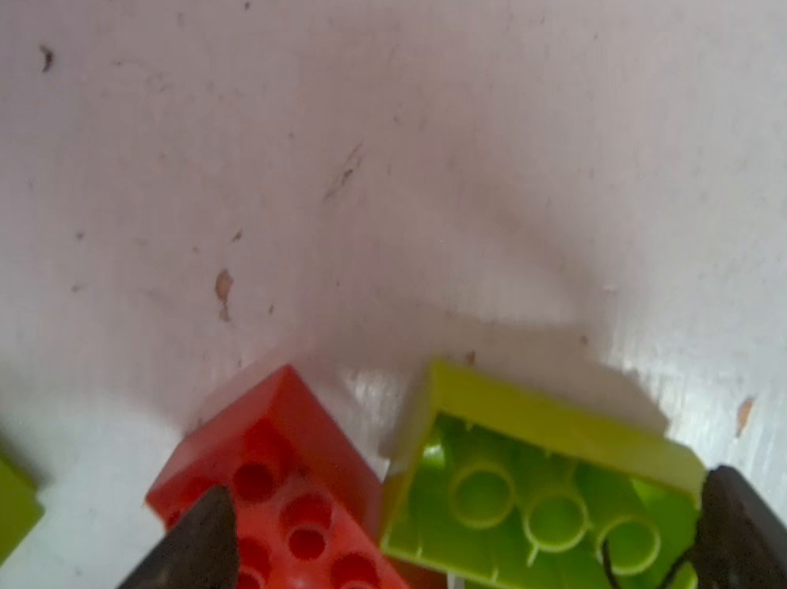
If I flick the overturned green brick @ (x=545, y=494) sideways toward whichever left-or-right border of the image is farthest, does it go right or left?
left
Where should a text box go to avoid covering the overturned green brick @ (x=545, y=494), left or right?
left
